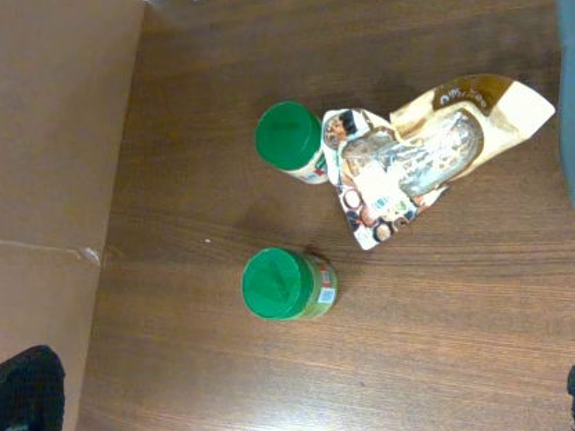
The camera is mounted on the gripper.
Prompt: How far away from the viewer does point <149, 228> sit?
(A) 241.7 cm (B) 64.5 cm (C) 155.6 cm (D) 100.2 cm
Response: B

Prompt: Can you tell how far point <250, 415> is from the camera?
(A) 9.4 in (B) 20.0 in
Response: B

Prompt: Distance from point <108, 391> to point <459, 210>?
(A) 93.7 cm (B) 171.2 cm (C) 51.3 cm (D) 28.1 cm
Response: C

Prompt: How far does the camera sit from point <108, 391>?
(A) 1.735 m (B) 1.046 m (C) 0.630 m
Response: C

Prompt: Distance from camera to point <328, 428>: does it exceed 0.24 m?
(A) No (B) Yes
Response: B

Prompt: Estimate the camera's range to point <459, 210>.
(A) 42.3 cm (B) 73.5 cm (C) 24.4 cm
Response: A

